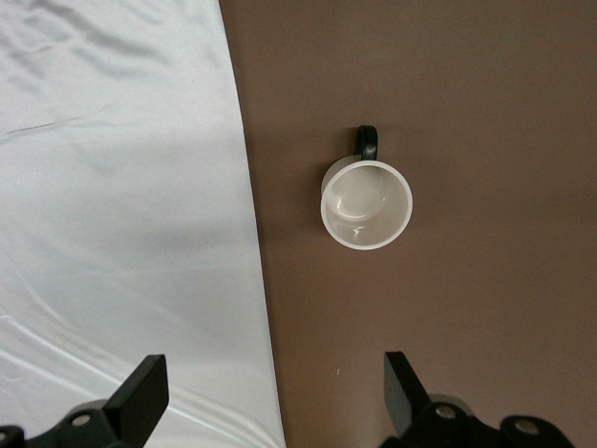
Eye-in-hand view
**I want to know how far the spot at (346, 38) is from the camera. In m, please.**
The z-distance from the camera to the spot at (346, 38) is 0.407 metres.

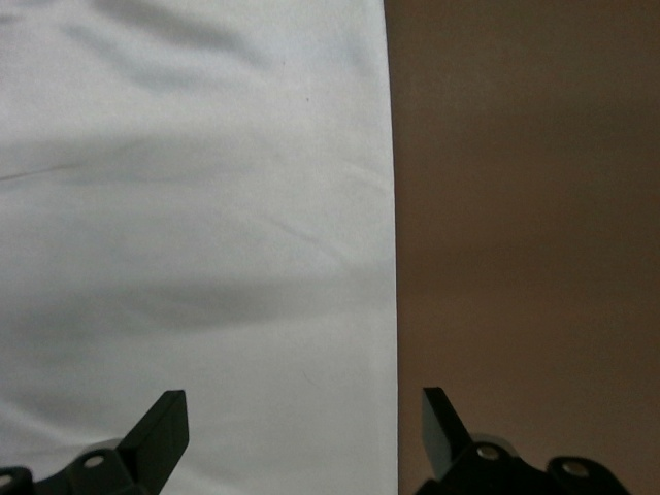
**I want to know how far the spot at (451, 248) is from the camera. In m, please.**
The z-distance from the camera to the spot at (451, 248) is 0.281 metres.

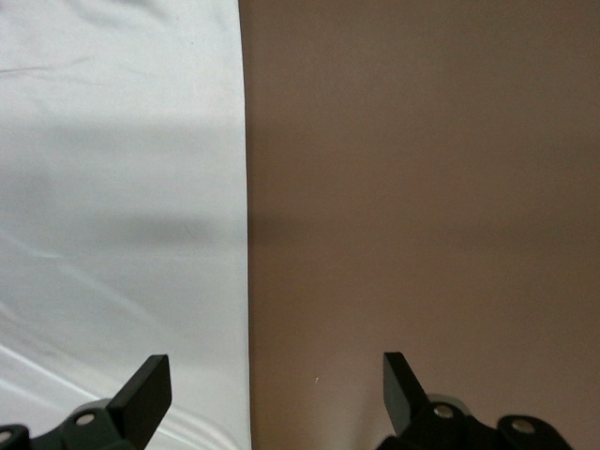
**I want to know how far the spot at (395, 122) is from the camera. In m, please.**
The z-distance from the camera to the spot at (395, 122) is 0.394 metres.

